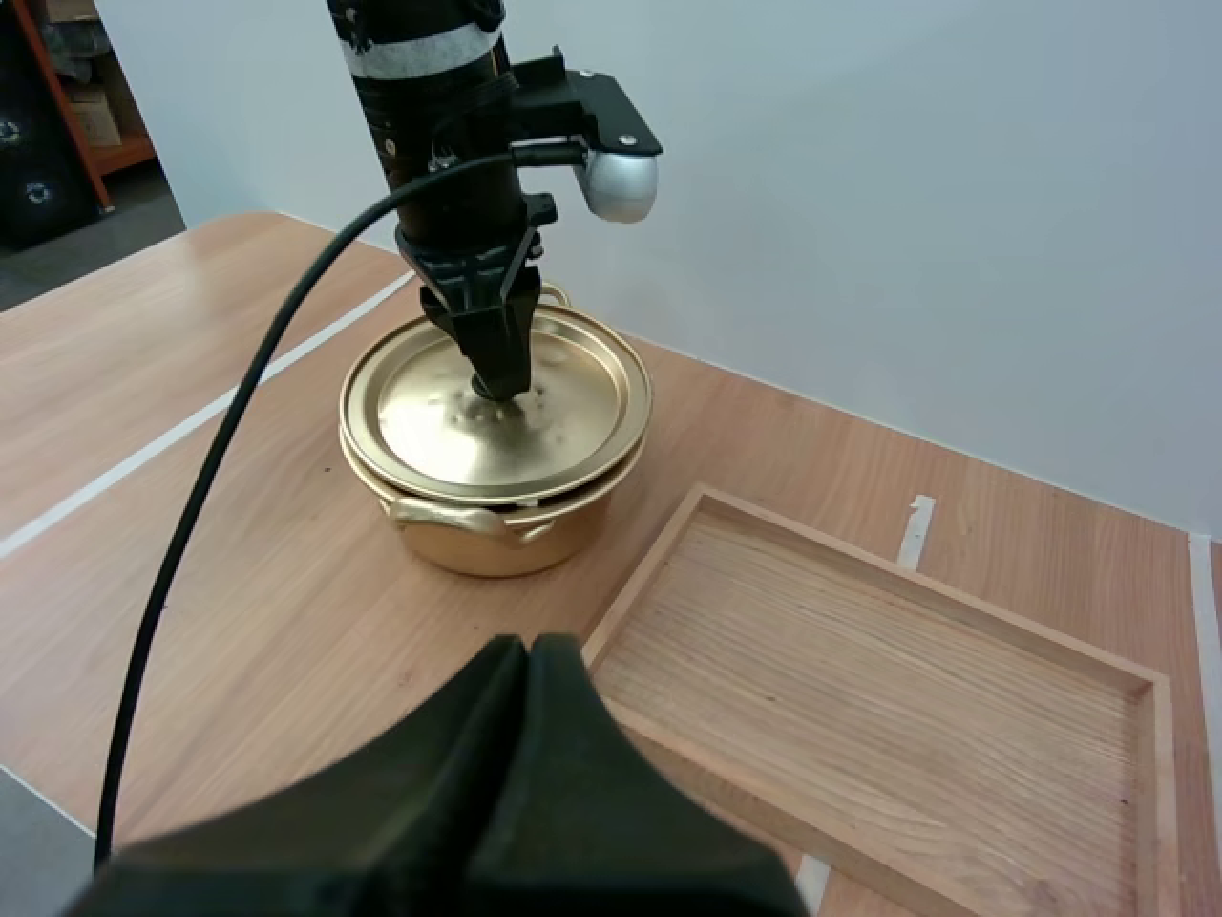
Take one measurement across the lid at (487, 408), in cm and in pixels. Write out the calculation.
Real span ≈ 16.8 cm
Edge pixels: (343, 426), (650, 388)
Span in the image = √((650 - 343)² + (426 - 388)²) = 309 px
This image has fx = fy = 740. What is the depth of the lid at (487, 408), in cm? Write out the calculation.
Distance from the camera = focal length × real span / span in the image = 740 × 16.8 / 309 = 40.2 cm
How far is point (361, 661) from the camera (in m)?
0.37
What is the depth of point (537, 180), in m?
0.55
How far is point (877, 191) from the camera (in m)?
0.44
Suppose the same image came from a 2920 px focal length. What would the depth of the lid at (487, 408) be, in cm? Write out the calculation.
Distance from the camera = focal length × real span / span in the image = 2920 × 16.8 / 309 = 158.8 cm
